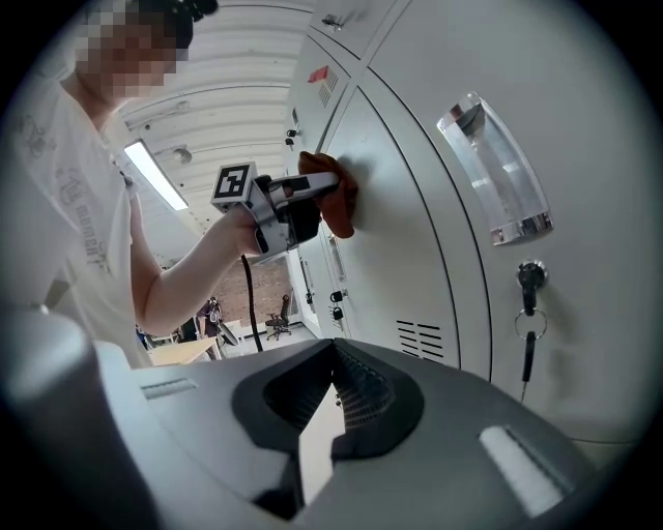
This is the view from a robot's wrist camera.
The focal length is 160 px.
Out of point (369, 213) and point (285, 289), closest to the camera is point (369, 213).
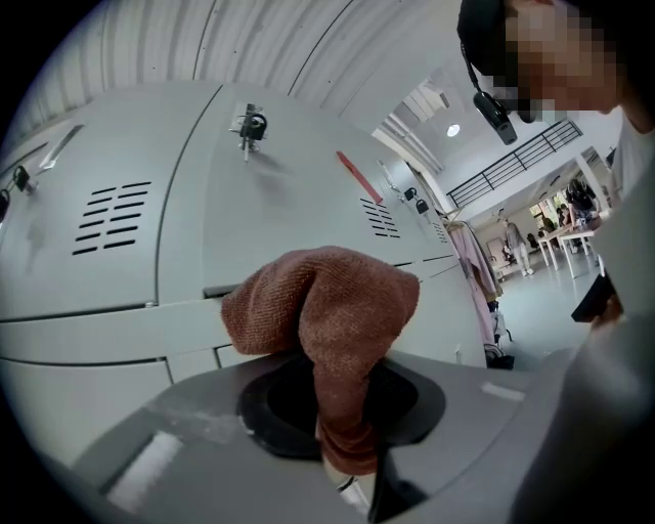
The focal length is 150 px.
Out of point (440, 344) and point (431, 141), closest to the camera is point (440, 344).
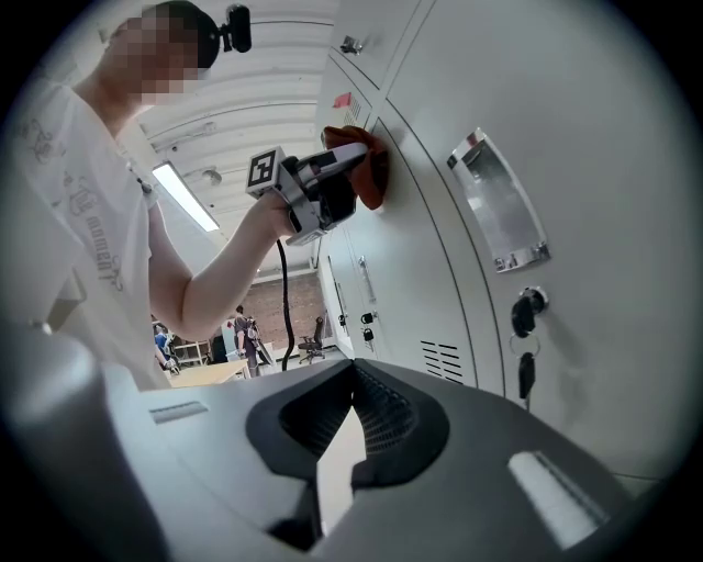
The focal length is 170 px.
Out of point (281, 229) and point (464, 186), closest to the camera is point (464, 186).
